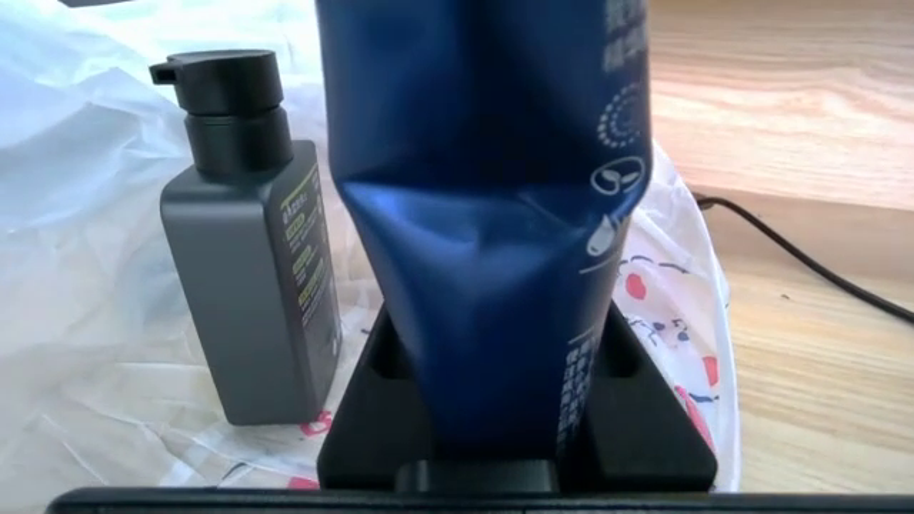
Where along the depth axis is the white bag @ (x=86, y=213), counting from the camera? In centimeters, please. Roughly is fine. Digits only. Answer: 20
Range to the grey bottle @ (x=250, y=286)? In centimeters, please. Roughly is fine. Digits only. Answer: 15
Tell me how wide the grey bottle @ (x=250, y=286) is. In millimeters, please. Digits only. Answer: 52
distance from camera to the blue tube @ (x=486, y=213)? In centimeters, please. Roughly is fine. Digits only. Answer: 5
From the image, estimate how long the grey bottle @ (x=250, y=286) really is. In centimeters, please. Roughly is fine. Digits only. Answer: 13
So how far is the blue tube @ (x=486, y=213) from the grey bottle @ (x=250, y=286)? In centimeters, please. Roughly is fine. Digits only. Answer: 12
